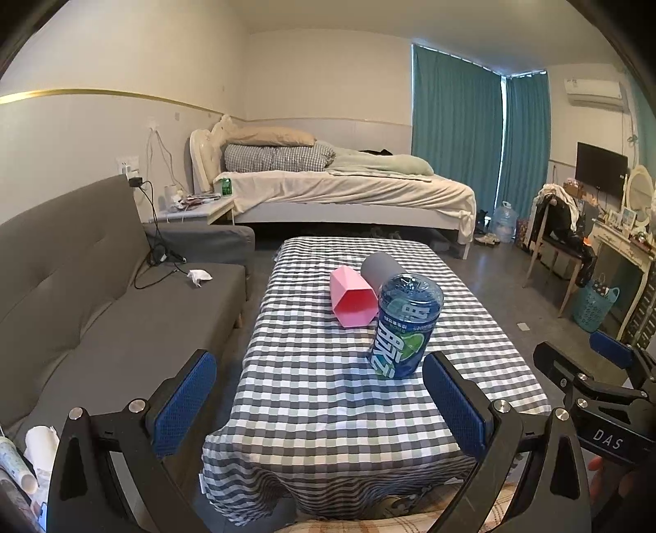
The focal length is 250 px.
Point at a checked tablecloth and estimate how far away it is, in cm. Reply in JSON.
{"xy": [328, 393], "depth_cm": 25.6}
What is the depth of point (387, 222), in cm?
172.4
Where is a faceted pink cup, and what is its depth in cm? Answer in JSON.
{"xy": [352, 301], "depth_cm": 34.3}
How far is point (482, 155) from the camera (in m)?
2.732
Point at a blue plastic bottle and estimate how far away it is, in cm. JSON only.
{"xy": [405, 328], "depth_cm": 23.4}
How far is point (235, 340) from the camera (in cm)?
100.5
